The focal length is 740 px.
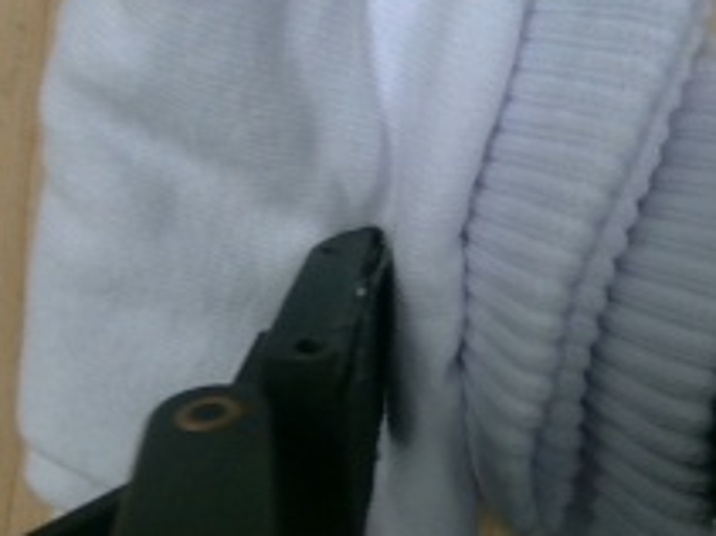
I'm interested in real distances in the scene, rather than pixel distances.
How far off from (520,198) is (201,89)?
0.141 feet

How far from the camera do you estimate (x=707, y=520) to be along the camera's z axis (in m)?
0.078

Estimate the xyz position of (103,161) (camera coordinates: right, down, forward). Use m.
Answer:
(-0.033, -0.014, 0.100)

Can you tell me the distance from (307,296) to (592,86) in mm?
41

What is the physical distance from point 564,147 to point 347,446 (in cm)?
4.2

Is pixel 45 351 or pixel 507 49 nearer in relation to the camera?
pixel 507 49

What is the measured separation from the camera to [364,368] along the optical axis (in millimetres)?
79

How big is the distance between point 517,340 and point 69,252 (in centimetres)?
6.1

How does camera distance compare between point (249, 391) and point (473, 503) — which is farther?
point (473, 503)

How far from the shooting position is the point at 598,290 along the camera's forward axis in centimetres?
8.3

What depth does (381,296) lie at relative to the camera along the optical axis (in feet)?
0.293

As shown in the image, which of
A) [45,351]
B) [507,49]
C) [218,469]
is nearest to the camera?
[218,469]

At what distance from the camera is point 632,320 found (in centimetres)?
8.1

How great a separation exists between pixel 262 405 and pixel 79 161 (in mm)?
49

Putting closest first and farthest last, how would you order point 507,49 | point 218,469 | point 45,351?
point 218,469 → point 507,49 → point 45,351

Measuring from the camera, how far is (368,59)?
95 mm

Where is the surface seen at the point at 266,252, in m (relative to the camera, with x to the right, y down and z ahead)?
(-0.012, -0.002, 0.102)

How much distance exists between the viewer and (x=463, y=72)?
89 millimetres

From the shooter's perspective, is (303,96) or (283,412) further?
(303,96)

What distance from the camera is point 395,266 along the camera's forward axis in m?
0.095

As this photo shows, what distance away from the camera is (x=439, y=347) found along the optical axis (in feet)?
0.301

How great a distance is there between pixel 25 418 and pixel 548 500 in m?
0.075

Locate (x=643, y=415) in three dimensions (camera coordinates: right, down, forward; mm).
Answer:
(32, 17, 80)
